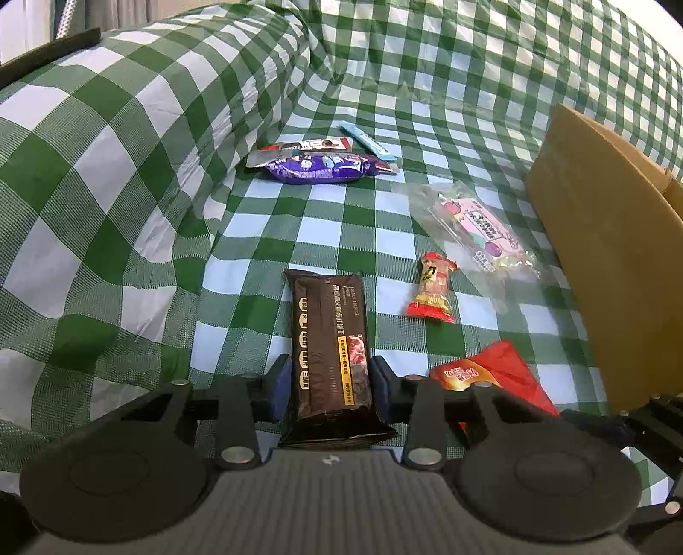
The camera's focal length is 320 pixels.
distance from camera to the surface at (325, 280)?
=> 183 mm
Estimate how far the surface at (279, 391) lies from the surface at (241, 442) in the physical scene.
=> 41 mm
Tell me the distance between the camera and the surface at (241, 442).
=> 62 mm
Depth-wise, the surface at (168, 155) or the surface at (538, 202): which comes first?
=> the surface at (168, 155)
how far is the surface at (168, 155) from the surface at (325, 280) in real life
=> 125 mm
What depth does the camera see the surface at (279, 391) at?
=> 104 mm
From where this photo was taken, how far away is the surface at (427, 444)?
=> 64 mm
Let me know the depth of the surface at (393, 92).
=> 468 mm
